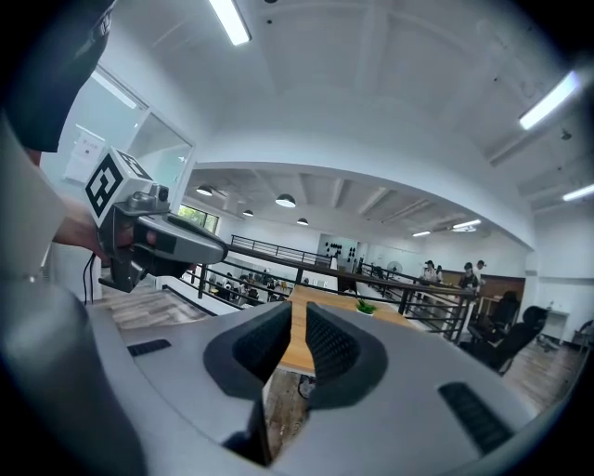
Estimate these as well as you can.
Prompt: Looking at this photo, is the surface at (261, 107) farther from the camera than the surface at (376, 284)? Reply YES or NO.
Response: YES.

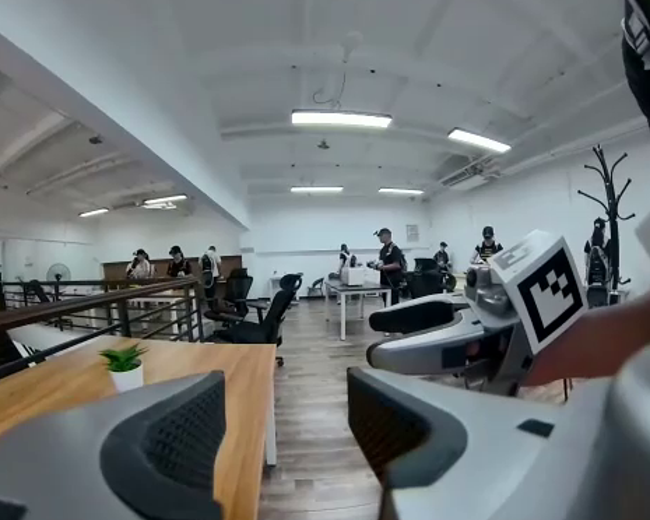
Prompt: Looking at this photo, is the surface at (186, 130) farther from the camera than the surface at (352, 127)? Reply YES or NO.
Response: NO.

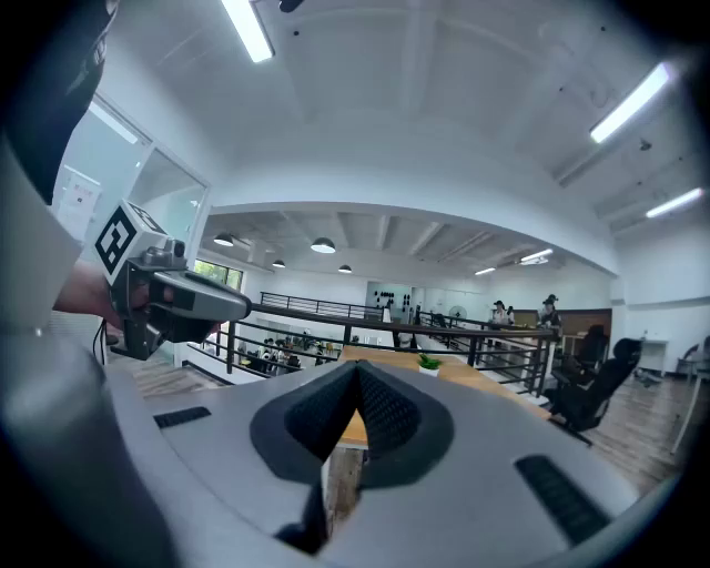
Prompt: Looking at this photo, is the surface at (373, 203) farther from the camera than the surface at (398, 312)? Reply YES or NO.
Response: NO.

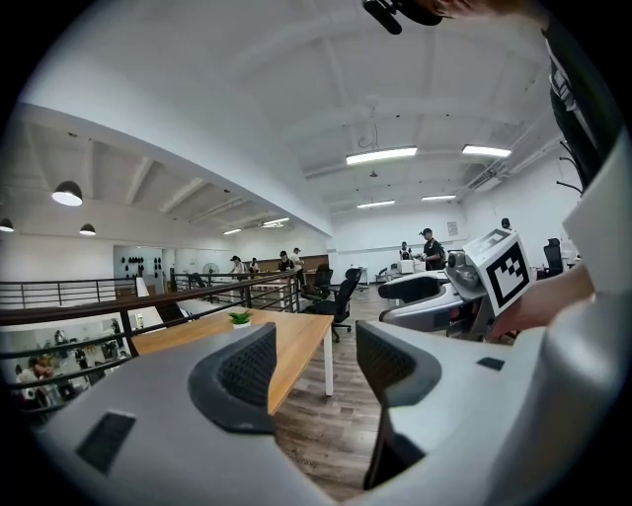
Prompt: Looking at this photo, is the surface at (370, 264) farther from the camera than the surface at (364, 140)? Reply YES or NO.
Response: YES.

